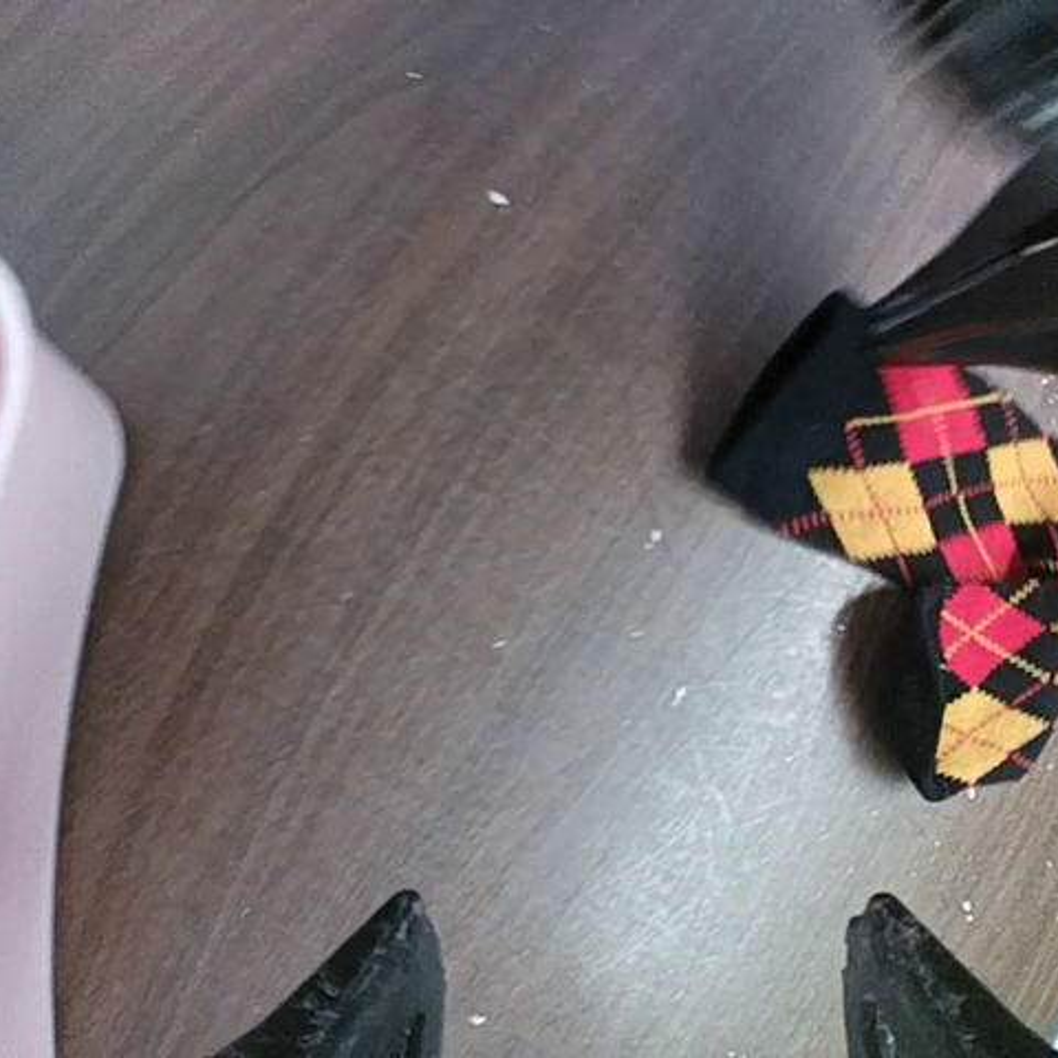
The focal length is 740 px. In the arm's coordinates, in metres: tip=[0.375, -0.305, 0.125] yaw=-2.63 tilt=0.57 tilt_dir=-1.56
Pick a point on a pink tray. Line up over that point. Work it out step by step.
Pink tray: at (16, 441)
Going straight down, the gripper lands at: (522, 765)
Gap right in the picture ≈ -0.106 m
Gap up in the picture ≈ 0.071 m
Picture right, in the arm's axes = (cos(yaw), sin(yaw)) = (cos(-2.63), sin(-2.63)) = (-0.872, -0.490)
Picture up, in the arm's axes = (-sin(yaw), cos(yaw)) = (0.490, -0.872)
Move = gap right × picture right + gap up × picture up = -0.106 × (-0.872, -0.490) + 0.071 × (0.490, -0.872) = (0.127, -0.010) m
New position = tip + move = (0.375, -0.305) + (0.127, -0.010) = (0.502, -0.315) m
Distance to move = √(0.127² + (-0.010)²) = 0.127 m
Lined up to begin with (within 0.02 m)? 0.127 ≥ 0.02, so no
